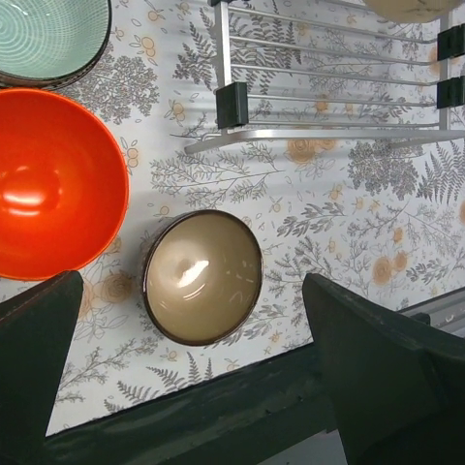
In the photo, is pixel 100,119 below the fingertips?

No

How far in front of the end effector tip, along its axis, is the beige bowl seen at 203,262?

5.1in

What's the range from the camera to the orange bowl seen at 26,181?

9.7in

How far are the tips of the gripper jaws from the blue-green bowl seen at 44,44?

8.3in

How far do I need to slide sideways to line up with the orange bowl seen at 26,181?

Left: 4.3in

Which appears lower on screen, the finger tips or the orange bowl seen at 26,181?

The finger tips

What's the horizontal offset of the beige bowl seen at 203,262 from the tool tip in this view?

Right: 0.4in

